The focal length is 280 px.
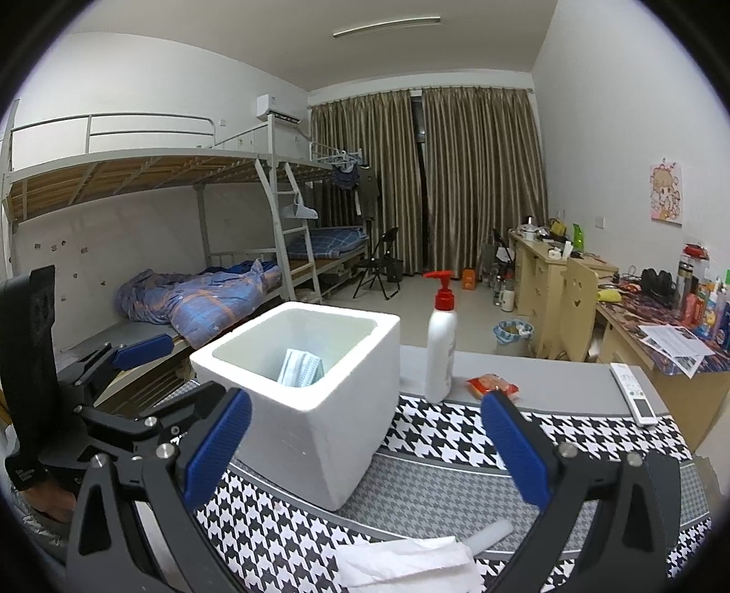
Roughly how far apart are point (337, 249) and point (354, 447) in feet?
10.350

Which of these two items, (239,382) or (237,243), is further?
(237,243)

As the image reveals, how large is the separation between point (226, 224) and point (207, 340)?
1.772 m

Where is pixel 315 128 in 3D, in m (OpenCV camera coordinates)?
(-0.782, -2.796, 3.595)

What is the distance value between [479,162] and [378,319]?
3.640 meters

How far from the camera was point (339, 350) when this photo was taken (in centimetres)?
35.5

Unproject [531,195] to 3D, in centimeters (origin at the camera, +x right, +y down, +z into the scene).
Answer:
(212.2, -148.5, 291.2)

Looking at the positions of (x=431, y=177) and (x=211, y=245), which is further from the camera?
(x=431, y=177)

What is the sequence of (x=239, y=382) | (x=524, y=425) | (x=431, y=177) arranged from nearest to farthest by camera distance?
(x=524, y=425) → (x=239, y=382) → (x=431, y=177)

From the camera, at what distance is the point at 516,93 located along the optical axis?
243.8 cm

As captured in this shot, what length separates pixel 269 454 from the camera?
237 millimetres

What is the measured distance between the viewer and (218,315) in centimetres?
134.9

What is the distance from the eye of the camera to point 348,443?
0.233m

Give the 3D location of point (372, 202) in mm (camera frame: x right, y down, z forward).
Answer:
(89, -1456, 3566)

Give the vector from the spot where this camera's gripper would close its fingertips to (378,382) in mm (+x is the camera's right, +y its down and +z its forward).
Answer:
(12, 36, 148)

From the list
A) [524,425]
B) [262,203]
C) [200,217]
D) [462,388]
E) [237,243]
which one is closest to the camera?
[524,425]

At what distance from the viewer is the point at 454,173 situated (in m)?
3.206

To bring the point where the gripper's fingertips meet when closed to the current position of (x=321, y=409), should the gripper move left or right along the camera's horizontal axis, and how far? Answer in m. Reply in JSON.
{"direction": "left", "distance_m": 0.032}

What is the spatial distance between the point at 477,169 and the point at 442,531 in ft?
12.423

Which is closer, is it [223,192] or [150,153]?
[150,153]

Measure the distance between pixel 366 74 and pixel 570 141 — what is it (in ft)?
9.476

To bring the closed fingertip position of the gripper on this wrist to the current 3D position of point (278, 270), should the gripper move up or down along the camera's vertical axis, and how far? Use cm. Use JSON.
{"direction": "up", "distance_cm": 34.7}

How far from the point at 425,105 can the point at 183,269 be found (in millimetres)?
3524

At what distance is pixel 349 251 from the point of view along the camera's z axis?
3425 millimetres

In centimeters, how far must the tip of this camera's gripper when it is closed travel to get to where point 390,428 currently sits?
26.7

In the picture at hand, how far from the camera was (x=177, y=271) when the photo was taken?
2.088 meters

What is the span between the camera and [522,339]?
1515 mm
